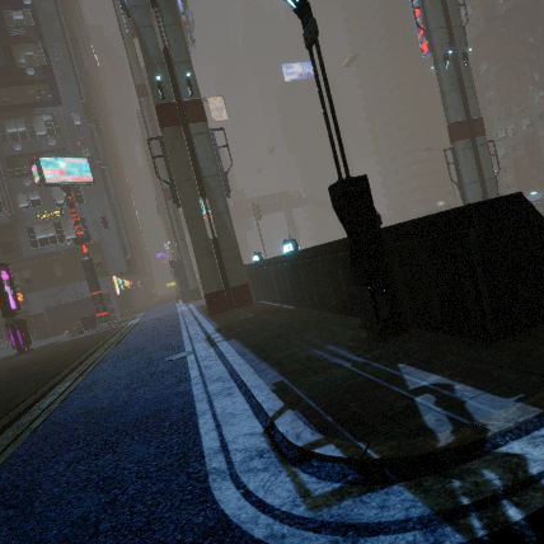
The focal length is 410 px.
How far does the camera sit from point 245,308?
19195 mm

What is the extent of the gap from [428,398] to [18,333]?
26190mm

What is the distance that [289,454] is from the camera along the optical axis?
4.04m

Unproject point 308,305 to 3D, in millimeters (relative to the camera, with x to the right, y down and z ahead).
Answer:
(1246, 1146, 13442)

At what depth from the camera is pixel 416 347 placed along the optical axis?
6311 mm

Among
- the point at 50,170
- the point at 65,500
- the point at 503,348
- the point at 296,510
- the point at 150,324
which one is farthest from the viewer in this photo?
the point at 50,170

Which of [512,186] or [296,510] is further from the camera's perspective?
[512,186]

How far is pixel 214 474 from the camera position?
13.1ft

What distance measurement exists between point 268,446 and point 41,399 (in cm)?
808

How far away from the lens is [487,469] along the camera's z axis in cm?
291

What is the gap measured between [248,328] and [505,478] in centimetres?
1028

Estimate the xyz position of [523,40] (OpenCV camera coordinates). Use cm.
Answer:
(3927, -3603, 6169)

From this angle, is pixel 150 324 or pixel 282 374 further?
pixel 150 324

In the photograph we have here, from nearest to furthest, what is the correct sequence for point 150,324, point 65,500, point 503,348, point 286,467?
point 286,467, point 65,500, point 503,348, point 150,324

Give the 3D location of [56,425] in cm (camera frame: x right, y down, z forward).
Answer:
(-375, 270, 734)

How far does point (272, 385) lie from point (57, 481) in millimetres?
2970

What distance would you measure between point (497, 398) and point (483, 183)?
74.5 feet

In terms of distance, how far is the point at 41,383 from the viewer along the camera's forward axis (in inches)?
478

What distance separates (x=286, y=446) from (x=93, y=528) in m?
1.86

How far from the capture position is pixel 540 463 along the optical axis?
281 cm

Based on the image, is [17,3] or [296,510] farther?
[17,3]

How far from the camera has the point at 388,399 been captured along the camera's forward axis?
462 cm

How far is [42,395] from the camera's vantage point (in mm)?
10530
